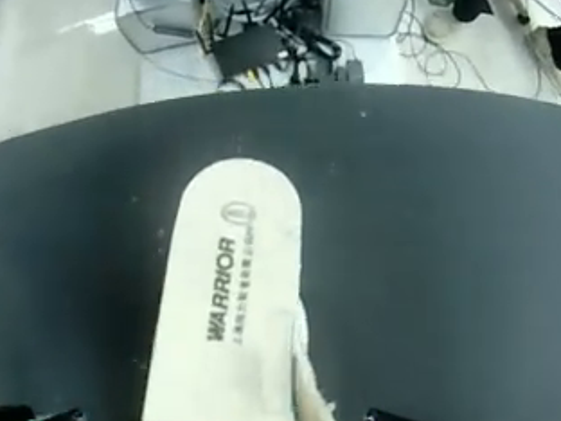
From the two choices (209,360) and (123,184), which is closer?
(209,360)

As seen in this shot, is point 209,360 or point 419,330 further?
point 419,330

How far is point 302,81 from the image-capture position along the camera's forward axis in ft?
3.405

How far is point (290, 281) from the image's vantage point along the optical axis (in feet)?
0.618

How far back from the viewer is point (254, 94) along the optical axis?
36.7cm

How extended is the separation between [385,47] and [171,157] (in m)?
0.964

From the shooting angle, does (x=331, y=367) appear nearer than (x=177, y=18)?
Yes

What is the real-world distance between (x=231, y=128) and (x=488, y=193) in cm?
26.2

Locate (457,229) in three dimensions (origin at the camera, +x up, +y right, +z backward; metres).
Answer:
(-0.011, 0.172, -0.341)

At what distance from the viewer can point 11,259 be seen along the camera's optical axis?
351mm

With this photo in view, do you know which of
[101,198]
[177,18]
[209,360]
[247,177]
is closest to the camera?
[209,360]

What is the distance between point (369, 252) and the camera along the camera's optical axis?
1.114 feet

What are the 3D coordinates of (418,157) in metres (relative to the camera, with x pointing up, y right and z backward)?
(0.055, 0.134, -0.353)

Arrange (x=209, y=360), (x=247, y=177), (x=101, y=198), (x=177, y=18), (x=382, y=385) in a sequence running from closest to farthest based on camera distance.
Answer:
1. (x=209, y=360)
2. (x=247, y=177)
3. (x=382, y=385)
4. (x=101, y=198)
5. (x=177, y=18)

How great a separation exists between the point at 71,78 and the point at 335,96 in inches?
48.36

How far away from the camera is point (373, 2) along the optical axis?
919 mm

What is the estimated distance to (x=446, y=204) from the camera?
1.132ft

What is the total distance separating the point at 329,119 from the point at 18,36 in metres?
1.644

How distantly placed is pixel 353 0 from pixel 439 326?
896 mm

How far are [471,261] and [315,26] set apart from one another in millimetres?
940

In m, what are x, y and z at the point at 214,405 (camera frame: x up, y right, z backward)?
(-0.095, -0.031, -0.167)

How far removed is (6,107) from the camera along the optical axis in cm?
120.7

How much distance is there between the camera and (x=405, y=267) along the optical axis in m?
0.337
